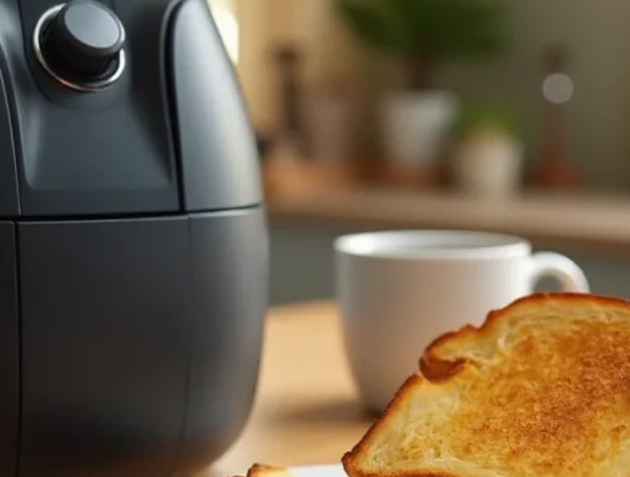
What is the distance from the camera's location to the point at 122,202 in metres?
0.64

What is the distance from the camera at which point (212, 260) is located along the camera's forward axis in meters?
0.67

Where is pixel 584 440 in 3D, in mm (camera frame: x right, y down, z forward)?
(121, 91, 589)

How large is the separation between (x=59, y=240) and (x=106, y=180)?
0.04 metres

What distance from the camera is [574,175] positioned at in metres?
2.90

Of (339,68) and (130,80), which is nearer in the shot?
(130,80)

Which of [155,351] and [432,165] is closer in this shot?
[155,351]

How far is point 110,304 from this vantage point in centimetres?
63

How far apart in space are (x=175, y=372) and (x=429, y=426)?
13 centimetres

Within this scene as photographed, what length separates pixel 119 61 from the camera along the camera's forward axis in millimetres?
659

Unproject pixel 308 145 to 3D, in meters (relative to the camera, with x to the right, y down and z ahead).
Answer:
(-0.02, -0.23, 3.26)

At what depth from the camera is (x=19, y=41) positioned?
2.08ft

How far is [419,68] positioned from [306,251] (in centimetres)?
76

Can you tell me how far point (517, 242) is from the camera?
3.01 feet

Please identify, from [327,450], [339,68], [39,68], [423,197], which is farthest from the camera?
[339,68]

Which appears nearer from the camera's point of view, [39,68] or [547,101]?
[39,68]

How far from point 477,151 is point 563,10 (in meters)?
0.40

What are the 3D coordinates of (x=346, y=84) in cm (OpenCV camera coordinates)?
(8, -39, 335)

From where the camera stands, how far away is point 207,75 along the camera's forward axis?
2.27ft

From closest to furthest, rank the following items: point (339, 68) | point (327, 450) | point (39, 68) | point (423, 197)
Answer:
point (39, 68), point (327, 450), point (423, 197), point (339, 68)

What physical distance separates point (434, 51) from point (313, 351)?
204 centimetres

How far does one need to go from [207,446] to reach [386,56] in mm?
2756

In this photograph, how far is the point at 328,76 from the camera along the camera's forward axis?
3.34 meters
